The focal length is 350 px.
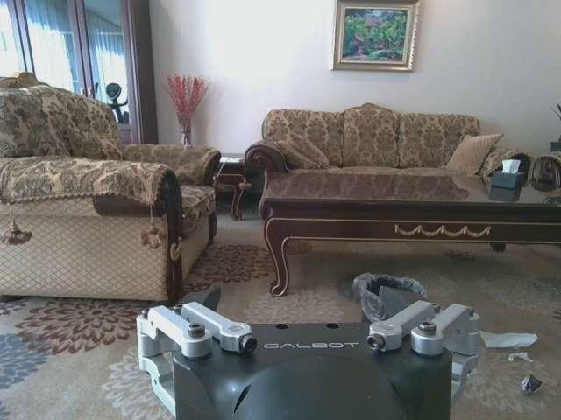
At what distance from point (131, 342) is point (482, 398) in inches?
48.56

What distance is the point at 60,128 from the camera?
1614 mm

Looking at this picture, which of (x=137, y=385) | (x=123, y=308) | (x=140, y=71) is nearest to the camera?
(x=137, y=385)

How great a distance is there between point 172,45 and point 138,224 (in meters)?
2.622

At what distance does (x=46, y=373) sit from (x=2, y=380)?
0.122 metres

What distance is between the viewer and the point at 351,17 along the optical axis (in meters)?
3.269

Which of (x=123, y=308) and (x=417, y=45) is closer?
(x=123, y=308)

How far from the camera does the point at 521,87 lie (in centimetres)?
339.6

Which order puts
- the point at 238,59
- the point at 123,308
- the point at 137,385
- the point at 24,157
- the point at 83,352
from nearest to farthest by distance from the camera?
the point at 137,385, the point at 83,352, the point at 24,157, the point at 123,308, the point at 238,59

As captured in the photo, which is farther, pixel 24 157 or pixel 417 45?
pixel 417 45

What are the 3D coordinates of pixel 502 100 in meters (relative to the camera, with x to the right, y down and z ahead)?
(2.198, -1.139, 3.426)

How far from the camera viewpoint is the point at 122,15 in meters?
2.930

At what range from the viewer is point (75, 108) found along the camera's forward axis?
1.806 m

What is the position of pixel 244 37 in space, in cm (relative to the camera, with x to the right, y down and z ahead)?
(-37.4, -171.7, 333.3)

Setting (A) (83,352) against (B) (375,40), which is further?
(B) (375,40)

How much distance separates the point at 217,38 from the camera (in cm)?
333.9

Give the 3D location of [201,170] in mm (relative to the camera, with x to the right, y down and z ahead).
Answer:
(-498, -268, 2112)

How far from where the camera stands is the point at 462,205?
1.558 metres

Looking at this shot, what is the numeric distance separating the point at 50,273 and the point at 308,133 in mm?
2380

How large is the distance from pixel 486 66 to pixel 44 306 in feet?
13.205

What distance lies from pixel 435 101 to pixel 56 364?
3633 mm

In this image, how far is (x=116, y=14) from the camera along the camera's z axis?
3069 mm

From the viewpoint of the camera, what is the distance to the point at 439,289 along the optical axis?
181.9 cm
